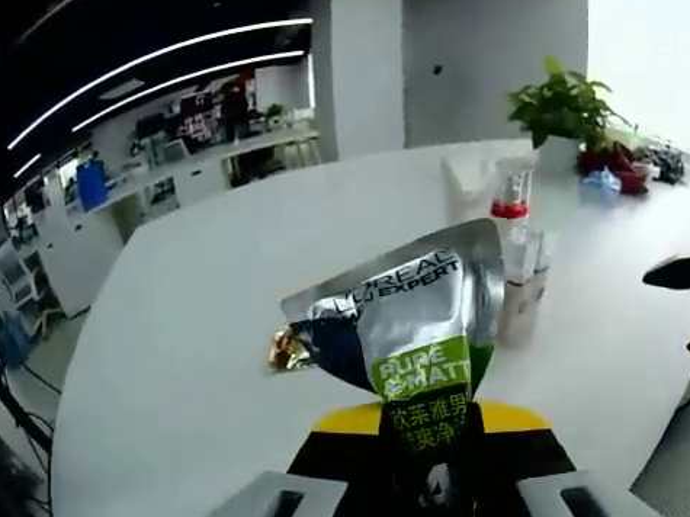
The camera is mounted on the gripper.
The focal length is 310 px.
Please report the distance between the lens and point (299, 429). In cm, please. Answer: 24.1
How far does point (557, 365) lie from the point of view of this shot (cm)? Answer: 23.5
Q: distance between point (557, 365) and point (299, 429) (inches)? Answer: 10.0
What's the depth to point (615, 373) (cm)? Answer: 19.9
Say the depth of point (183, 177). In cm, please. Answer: 205.2
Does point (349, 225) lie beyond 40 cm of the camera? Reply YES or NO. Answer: YES
